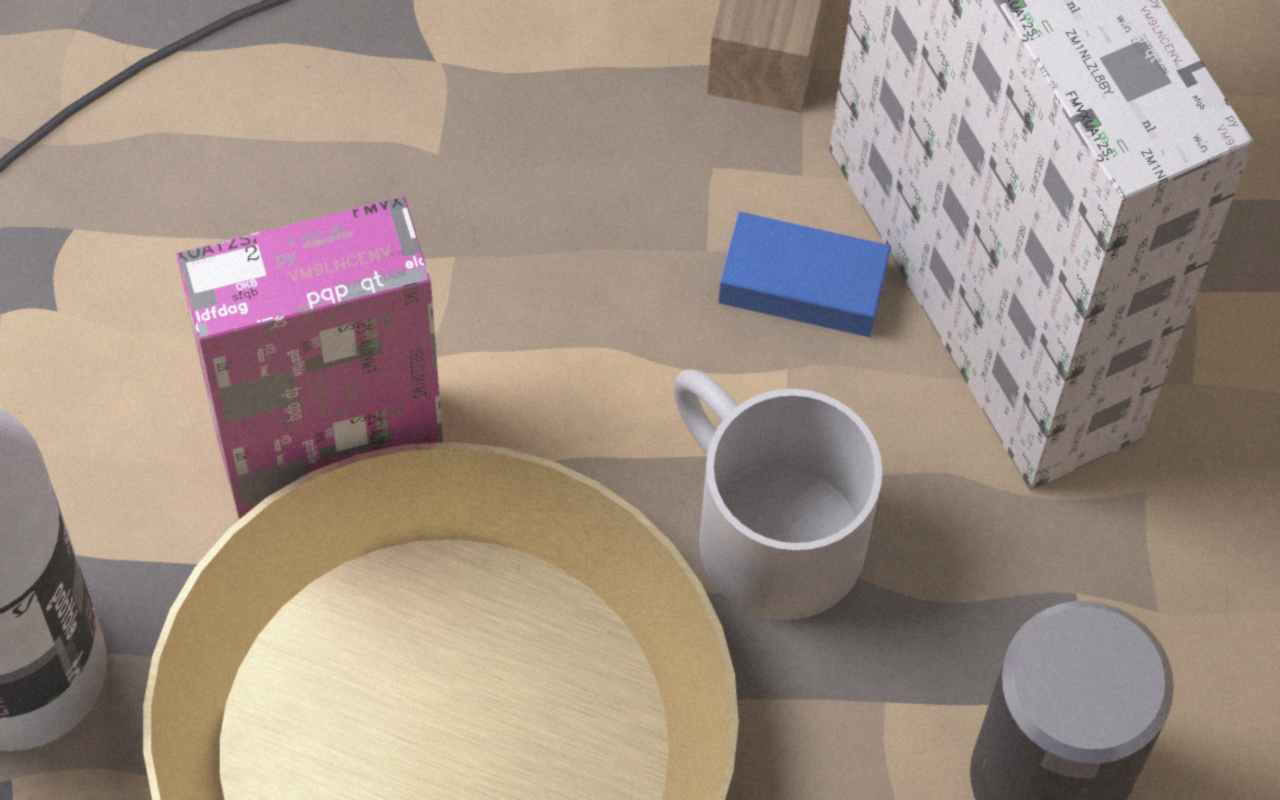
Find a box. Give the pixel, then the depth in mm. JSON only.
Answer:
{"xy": [314, 344], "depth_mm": 1328}

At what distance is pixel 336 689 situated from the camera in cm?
142.0

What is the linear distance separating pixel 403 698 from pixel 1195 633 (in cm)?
33.6

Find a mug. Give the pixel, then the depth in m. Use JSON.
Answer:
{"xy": [782, 495], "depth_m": 1.462}

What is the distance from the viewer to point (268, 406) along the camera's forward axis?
1366 millimetres

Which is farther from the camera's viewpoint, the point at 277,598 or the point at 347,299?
the point at 277,598

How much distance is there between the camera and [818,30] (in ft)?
5.09

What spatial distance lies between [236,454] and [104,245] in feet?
0.53

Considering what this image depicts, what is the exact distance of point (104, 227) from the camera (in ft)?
4.97

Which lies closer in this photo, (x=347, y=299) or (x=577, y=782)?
(x=347, y=299)

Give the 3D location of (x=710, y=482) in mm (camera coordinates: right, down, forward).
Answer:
(29, 34, 1383)

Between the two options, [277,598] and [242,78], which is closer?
[277,598]

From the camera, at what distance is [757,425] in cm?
142.0

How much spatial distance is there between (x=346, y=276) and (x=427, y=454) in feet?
0.45

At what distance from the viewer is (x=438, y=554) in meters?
1.45

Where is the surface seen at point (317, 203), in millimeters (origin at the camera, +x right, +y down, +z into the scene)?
(-144, -88, 1521)

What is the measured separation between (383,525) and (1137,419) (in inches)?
12.77

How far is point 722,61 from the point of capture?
1.52m

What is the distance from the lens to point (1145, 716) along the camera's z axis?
51.10 inches
